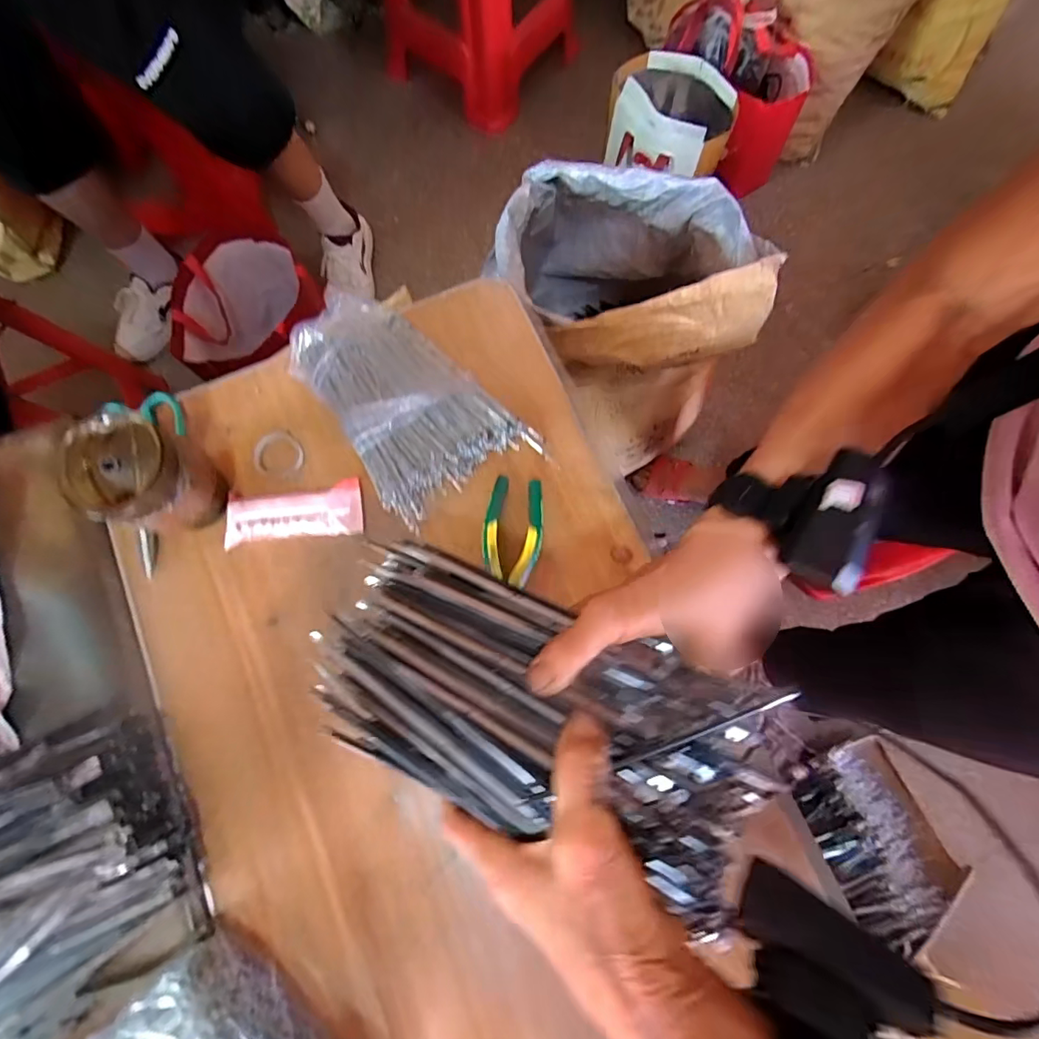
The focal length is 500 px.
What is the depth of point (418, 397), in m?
0.480
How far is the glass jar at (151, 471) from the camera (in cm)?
44.0
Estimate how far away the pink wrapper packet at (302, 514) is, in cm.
47.6
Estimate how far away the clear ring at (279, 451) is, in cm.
49.9
